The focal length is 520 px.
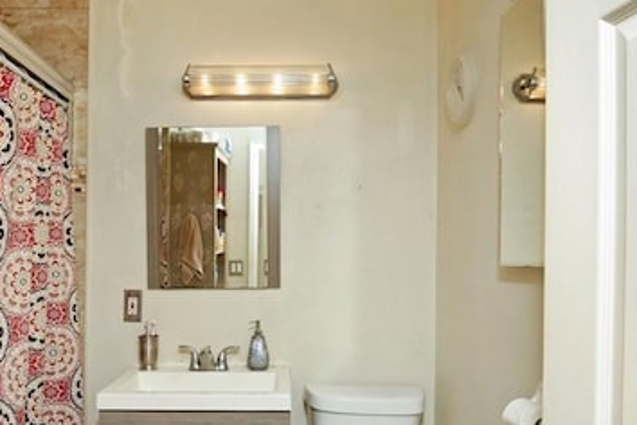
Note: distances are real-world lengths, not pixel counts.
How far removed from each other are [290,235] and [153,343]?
685 mm

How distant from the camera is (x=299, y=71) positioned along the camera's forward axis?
2037 millimetres

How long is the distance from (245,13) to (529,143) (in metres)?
1.26

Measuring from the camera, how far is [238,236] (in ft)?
6.73

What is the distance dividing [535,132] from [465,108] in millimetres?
470

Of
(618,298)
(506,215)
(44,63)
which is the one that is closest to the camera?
(618,298)

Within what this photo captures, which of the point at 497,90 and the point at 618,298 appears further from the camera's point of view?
the point at 497,90

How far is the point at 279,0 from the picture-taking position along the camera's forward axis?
7.01ft

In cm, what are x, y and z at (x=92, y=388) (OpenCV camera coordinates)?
(-90, 70, 192)

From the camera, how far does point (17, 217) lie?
1.50 metres

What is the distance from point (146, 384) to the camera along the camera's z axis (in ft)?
6.04

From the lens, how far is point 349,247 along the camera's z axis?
6.89 feet

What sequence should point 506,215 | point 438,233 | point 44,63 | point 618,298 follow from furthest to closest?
point 438,233 → point 44,63 → point 506,215 → point 618,298

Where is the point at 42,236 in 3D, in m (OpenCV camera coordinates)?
(-0.93, 0.08, 1.65)

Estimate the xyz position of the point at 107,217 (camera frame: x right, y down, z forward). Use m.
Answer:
(-0.85, 0.02, 1.99)

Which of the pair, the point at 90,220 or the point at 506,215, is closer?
the point at 506,215

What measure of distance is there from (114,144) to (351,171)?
0.95 metres

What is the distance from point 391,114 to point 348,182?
0.32 metres

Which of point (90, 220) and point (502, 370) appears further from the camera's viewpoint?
point (90, 220)

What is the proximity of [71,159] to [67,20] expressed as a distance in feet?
1.82

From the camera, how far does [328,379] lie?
2039mm

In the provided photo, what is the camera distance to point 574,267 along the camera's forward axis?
0.69 meters

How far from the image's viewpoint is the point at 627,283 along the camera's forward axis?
62 cm
